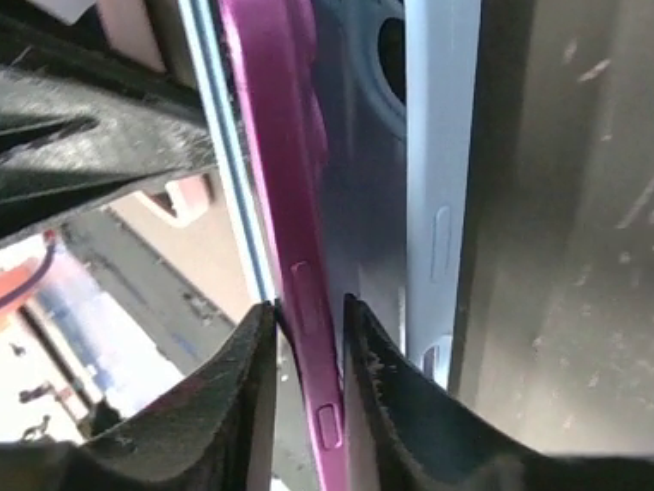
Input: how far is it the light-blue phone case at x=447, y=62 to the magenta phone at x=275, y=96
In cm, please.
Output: 2.4
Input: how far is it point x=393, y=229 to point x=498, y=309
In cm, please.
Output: 2.8
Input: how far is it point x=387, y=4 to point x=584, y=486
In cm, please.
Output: 8.9
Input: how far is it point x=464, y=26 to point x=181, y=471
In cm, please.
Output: 6.4
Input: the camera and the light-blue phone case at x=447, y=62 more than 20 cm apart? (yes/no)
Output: No.
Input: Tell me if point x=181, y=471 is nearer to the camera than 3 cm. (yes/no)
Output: No.
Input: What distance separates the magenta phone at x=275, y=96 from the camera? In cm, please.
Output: 9.5
